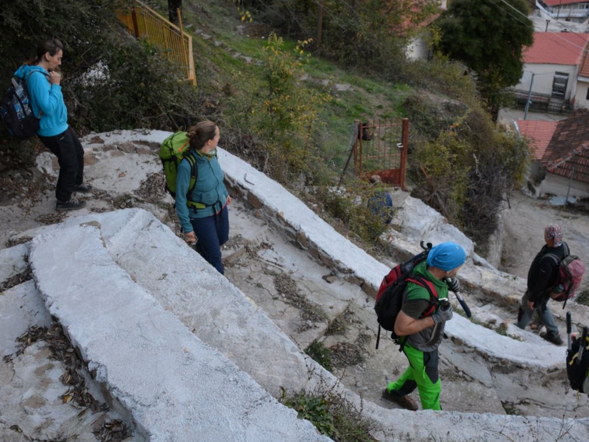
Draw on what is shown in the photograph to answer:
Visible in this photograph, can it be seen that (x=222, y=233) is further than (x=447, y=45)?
No

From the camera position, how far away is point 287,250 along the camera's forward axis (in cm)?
514

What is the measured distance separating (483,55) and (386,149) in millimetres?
12632

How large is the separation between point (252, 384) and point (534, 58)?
40395 mm

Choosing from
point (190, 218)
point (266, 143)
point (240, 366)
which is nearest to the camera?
point (240, 366)

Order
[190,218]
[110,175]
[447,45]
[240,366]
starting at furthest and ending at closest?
[447,45] > [110,175] > [190,218] > [240,366]

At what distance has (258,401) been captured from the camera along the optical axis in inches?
98.3

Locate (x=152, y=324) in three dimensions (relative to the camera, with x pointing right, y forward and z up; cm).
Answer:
(-81, 294, -59)

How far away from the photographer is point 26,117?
4360 mm

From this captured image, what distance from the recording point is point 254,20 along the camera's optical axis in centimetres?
1950

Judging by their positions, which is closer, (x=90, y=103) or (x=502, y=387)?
(x=502, y=387)

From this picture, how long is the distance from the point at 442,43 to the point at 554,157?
24.1 ft

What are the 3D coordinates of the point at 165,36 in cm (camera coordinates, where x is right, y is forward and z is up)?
(-197, 795, 284)

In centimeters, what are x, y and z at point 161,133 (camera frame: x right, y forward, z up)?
(-158, 617, 104)

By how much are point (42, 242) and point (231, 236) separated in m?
1.79

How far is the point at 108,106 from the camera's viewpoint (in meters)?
6.32

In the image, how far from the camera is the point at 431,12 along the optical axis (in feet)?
64.6

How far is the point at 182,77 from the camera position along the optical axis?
680cm

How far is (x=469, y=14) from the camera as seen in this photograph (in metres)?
21.4

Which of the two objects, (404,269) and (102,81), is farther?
(102,81)

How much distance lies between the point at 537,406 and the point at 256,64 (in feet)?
37.8

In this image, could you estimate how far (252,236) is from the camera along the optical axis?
517 centimetres

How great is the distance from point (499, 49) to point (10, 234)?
2225 cm
